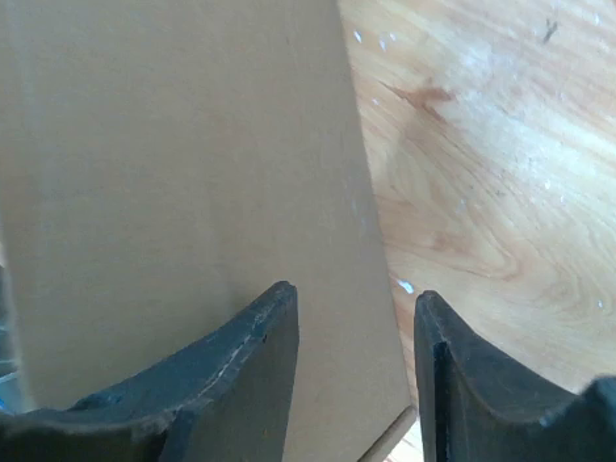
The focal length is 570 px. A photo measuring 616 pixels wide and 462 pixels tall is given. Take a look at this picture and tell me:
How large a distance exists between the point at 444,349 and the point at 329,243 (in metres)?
0.095

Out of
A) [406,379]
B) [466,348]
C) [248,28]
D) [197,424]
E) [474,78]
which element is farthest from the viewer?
[406,379]

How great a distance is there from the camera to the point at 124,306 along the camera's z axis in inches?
4.79

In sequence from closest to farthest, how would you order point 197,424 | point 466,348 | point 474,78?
point 197,424 → point 466,348 → point 474,78

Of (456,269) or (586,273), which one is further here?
(456,269)

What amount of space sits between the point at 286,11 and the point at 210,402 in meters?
0.145

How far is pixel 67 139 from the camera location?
0.117m

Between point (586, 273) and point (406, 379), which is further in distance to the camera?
point (406, 379)

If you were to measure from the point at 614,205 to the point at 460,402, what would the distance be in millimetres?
129

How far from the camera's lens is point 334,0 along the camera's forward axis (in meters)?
0.211

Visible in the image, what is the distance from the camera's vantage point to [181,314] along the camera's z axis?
133 mm

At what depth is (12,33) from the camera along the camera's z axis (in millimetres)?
111

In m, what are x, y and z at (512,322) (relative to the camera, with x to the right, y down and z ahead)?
(0.074, 0.033, 0.195)

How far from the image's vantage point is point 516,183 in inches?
7.35

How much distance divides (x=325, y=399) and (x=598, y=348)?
0.308 feet

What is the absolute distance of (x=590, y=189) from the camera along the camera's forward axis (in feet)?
0.573

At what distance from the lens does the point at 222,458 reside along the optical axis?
0.267 feet

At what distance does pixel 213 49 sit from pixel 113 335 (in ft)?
0.263

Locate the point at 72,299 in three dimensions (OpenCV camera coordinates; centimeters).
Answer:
(-4.4, 1.3, 11.4)

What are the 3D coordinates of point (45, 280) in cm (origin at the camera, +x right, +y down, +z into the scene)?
(-4.8, 0.9, 11.0)

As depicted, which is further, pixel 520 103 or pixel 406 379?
pixel 406 379

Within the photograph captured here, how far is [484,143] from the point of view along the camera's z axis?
0.191 metres

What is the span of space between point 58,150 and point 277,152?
69 mm
